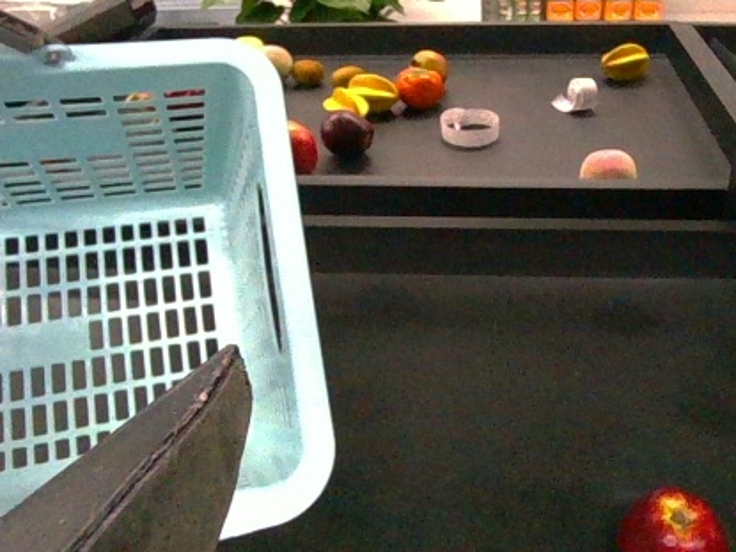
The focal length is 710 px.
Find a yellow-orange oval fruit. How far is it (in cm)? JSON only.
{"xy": [371, 93], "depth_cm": 126.0}
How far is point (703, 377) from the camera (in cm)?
70.9
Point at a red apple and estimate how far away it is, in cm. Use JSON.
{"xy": [674, 547], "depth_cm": 48.2}
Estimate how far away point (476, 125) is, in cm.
119.9
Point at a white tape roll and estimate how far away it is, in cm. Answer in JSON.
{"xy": [467, 125], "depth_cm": 119.9}
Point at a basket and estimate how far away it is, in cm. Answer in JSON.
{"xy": [75, 251], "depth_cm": 53.5}
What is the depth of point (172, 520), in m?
0.078
